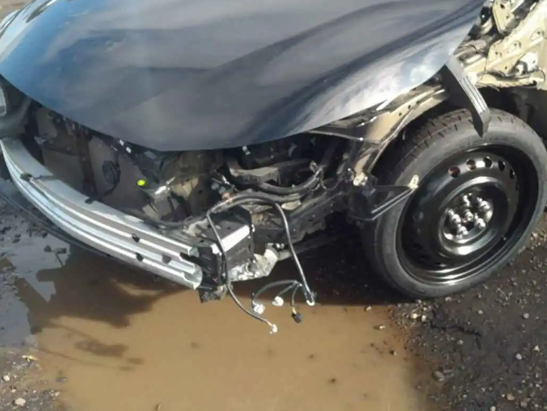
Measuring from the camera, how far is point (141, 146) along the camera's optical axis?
8.03 ft

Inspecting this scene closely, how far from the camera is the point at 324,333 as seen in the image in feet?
9.82

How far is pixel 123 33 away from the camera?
9.22 feet

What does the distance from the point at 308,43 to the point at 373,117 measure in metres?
0.37

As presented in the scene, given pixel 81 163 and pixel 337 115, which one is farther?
pixel 81 163

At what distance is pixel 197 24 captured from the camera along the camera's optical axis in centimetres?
278

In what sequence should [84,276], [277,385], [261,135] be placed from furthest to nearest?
[84,276], [277,385], [261,135]

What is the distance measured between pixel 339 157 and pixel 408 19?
21.8 inches

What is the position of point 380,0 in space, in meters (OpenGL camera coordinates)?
(0.39, 0.75, -2.74)

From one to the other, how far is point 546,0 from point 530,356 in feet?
4.29

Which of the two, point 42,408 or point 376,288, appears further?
point 376,288

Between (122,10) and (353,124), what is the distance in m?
1.13

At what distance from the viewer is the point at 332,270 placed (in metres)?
3.29

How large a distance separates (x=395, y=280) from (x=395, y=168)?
486 mm

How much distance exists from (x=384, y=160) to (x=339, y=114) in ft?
1.32

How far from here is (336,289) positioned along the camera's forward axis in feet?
10.5

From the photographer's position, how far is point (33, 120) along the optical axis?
3.09 metres

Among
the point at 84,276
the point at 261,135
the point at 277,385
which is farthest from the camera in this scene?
the point at 84,276

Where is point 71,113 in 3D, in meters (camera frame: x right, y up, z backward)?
(-0.67, 0.31, -2.56)

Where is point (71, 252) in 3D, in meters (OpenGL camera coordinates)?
(-0.90, -0.20, -3.48)

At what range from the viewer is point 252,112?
2395 millimetres

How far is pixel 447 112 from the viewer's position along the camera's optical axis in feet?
9.03

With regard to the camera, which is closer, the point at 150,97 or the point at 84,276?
the point at 150,97
